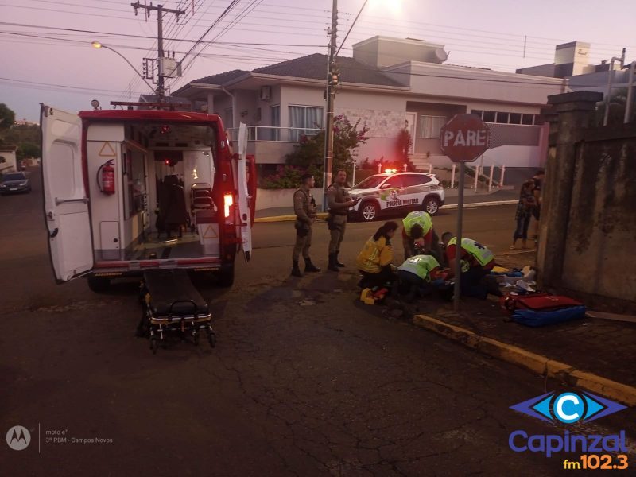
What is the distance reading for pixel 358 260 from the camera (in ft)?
24.5

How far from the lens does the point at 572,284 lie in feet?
22.4

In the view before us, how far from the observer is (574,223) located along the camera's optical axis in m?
6.72

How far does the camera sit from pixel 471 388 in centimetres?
450

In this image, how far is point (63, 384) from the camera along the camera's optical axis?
4523 millimetres

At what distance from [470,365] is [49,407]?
3.97m

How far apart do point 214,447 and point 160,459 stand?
377 millimetres

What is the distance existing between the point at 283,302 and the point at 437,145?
21114 mm

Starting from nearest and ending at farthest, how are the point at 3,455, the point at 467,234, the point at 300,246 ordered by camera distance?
the point at 3,455, the point at 300,246, the point at 467,234

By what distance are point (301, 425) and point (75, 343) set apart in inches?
126

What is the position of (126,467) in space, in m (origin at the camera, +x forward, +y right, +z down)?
(3.26, -1.29, 1.54)

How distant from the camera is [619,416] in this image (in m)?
4.03

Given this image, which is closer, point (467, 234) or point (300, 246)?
point (300, 246)

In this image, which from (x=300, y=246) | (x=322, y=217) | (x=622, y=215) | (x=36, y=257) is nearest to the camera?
(x=622, y=215)

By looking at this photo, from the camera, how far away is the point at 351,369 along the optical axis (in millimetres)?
4902

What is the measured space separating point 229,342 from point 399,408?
2.30 meters

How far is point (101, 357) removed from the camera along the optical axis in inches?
203

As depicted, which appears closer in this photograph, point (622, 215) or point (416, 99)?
point (622, 215)

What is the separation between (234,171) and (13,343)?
3.48 m

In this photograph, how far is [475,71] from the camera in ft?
84.9

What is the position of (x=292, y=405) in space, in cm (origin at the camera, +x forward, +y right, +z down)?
(416, -22, 143)

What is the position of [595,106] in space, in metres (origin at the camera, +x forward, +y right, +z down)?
(6.76, 3.88, -1.85)
